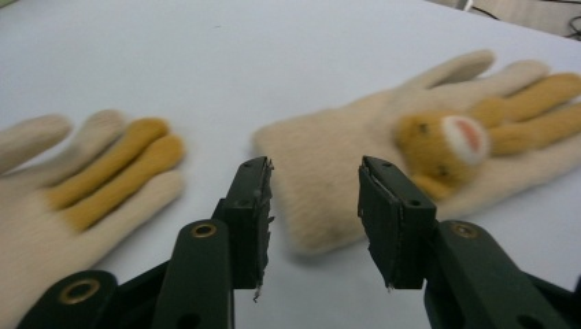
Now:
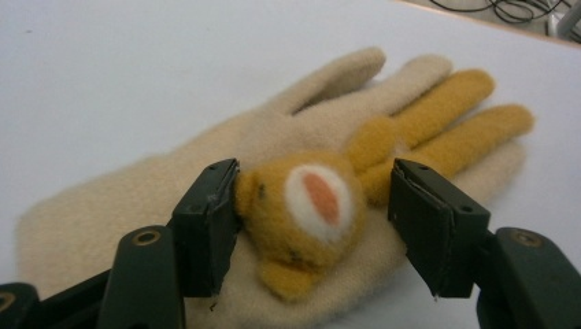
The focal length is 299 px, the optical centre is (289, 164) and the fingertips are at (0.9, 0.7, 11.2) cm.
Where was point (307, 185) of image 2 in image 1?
[460, 126]
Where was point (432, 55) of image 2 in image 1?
[532, 60]
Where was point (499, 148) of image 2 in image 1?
out of view
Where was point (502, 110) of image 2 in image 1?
out of view
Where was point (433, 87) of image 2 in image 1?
[534, 83]
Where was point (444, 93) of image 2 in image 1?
[543, 88]
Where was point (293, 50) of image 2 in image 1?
[413, 50]
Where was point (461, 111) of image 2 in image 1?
[557, 101]
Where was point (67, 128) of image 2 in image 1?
[255, 89]
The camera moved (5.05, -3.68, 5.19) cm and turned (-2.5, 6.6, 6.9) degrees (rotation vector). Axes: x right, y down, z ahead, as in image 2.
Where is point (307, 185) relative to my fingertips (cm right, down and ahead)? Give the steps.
Same point in image 1: (460, 126)
Lens distortion: small
With the camera's turn undone = (460, 126) rotated by (2.5, -6.6, -6.9) degrees = (412, 98)
Parallax in x = 412 − 307 = 105 px
Pixels from centre = 412 − 289 = 123 px
Depth = (focal length × move right − pixels from centre × move ahead) ÷ parallax = (299 × 5.05 − 123 × 5.19) ÷ 105 = (1509.95 − 638.37) ÷ 105 = 871.58 ÷ 105 = 8.3 cm
Right of the camera = (x − centre x) × depth ÷ focal length = (307 − 289) × 8.3 ÷ 299 = 0.5 cm
Down from the camera = (y − centre y) × depth ÷ focal length = (185 − 164) × 8.3 ÷ 299 = 0.6 cm
From the fingertips = (right, down, depth) − fingertips = (0.5, 0.6, 8.3) − (0.9, 0.7, 11.2) = (-0.4, -0.1, -2.9) cm
Would the fingertips close on that exact spot? maybe
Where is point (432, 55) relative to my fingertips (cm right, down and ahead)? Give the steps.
Same point in image 1: (532, 60)
Lens distortion: small
With the camera's turn undone = (532, 60) rotated by (2.5, -6.6, -6.9) degrees = (469, 29)
Parallax in x = 469 − 432 = 37 px
Pixels from centre = 469 − 289 = 180 px
Depth = (focal length × move right − pixels from centre × move ahead) ÷ parallax = (299 × 5.05 − 180 × 5.19) ÷ 37 = (1509.95 − 934.2) ÷ 37 = 575.75 ÷ 37 = 15.6 cm
Right of the camera = (x − centre x) × depth ÷ focal length = (432 − 289) × 15.6 ÷ 299 = 7.5 cm
Down from the camera = (y − centre y) × depth ÷ focal length = (55 − 164) × 15.6 ÷ 299 = -5.7 cm
From the fingertips = (right, down, depth) − fingertips = (7.5, -5.7, 15.6) − (0.9, 0.7, 11.2) = (6.6, -6.4, 4.4) cm
Would the fingertips close on that exact spot? no
